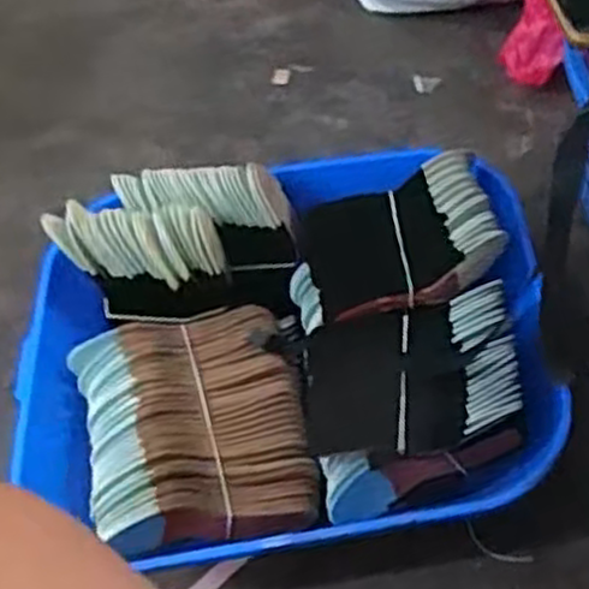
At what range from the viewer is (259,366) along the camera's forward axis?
1.070 m

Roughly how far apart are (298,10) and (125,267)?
810mm

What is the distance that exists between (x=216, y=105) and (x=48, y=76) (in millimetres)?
359

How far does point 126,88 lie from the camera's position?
170.8 centimetres

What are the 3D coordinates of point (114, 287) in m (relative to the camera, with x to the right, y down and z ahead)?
(-0.210, -0.010, 1.113)

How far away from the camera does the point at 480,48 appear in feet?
5.033

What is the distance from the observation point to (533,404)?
0.932 m

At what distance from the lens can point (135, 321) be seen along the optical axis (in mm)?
1128

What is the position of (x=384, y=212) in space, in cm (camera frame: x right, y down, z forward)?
(11.8, -10.7, 111.5)

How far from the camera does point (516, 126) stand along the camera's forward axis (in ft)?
4.562

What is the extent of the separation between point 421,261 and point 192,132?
2.141 feet

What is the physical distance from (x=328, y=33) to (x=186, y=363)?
82.1 centimetres

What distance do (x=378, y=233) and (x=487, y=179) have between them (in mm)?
157

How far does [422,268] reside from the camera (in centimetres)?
100.4

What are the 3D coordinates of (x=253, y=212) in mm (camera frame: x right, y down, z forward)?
(-48, -107, 1142)

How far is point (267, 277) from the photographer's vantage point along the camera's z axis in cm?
115.0

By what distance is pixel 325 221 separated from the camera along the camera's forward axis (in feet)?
3.716
